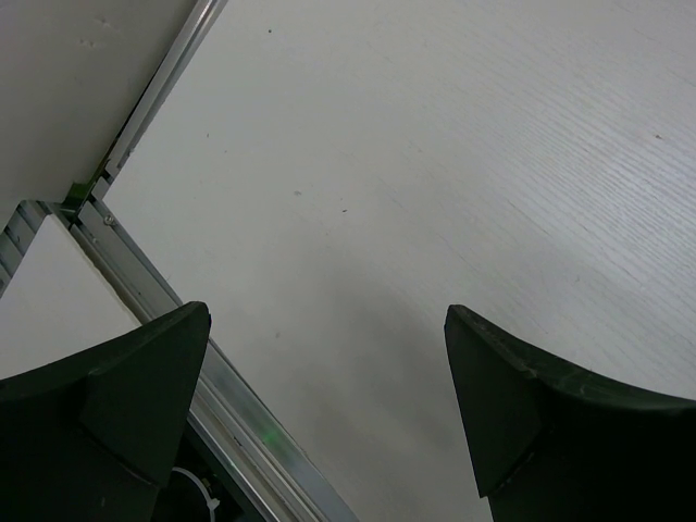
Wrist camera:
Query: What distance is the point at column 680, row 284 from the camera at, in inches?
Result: 8.7
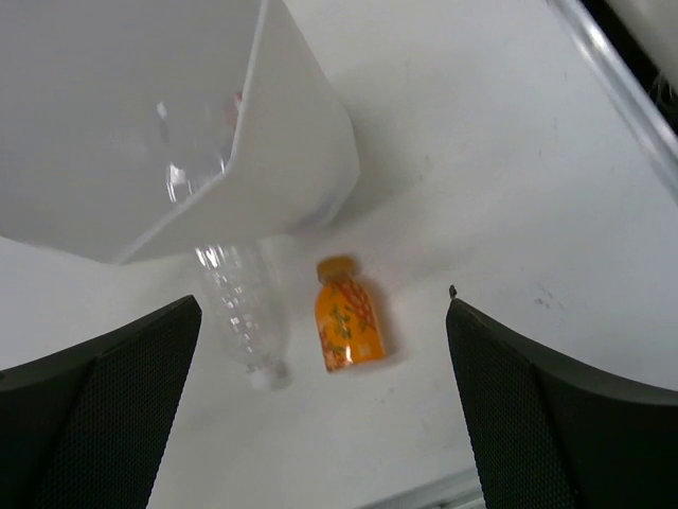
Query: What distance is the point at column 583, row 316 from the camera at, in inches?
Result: 15.9
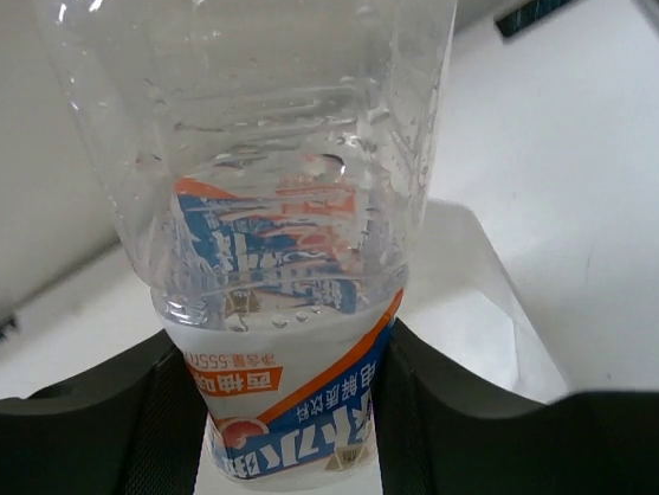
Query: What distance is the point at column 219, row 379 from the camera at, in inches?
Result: 4.2
